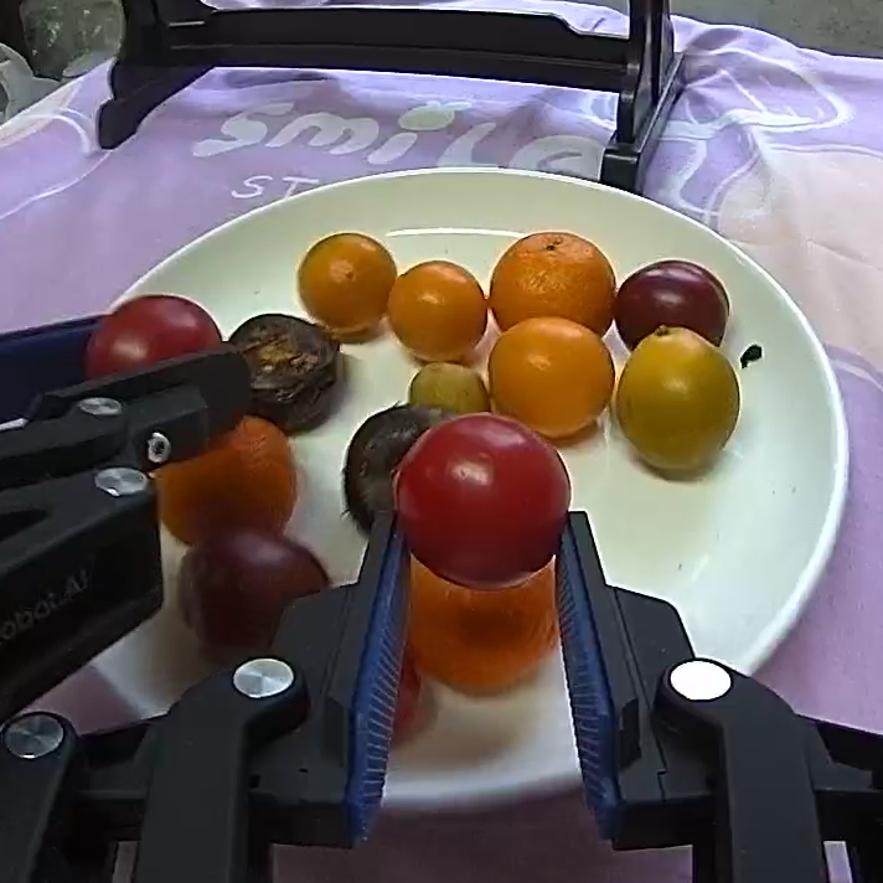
Input: With only the camera's flash as light, would the red tomato located at 481,491 receive less flash light than the yellow-brown round fruit located at 675,407?
Output: no
Input: If the red tomato located at 481,491 and the yellow-brown round fruit located at 675,407 swapped places, which one would move leftward in the picture, the yellow-brown round fruit located at 675,407 or the red tomato located at 481,491?
Output: the yellow-brown round fruit
Input: Which way, right or left in the camera's view, would the yellow-brown round fruit located at 675,407 move if kicked on the side turned away from the red tomato located at 481,491?
Output: left
